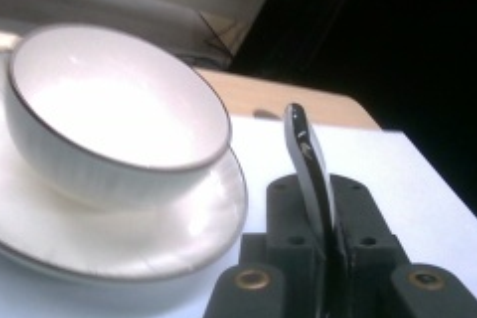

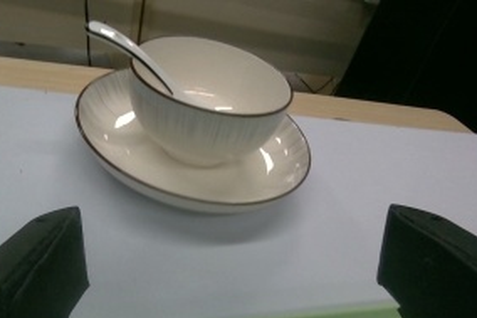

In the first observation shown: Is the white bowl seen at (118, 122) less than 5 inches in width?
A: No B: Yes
B: Yes
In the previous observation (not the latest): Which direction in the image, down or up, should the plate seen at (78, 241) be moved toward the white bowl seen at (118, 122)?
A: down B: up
B: up
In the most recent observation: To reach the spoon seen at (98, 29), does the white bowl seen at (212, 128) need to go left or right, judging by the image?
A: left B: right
A: left
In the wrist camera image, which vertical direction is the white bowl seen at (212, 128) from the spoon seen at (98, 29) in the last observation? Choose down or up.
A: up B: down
B: down
